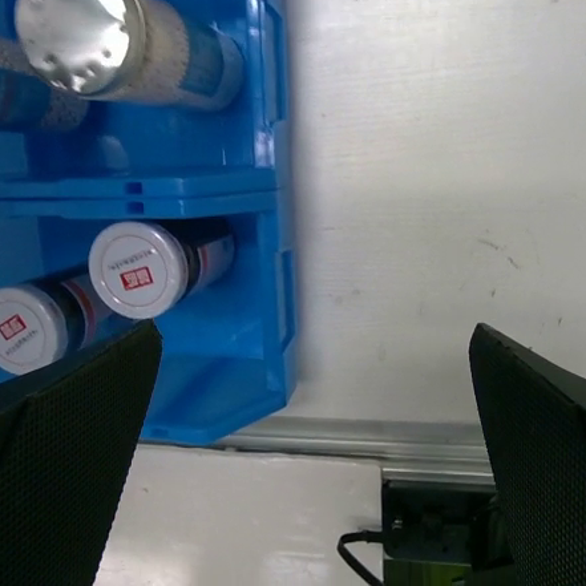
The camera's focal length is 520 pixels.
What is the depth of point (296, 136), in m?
0.376
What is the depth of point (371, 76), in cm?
35.8
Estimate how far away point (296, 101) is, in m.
0.371
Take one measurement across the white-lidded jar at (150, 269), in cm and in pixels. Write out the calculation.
Physical span ≈ 9.7 cm
Edge pixels: (89, 271), (229, 267)
Span in pixels = sqrt((229 - 89)^2 + (271 - 267)^2) = 140 px
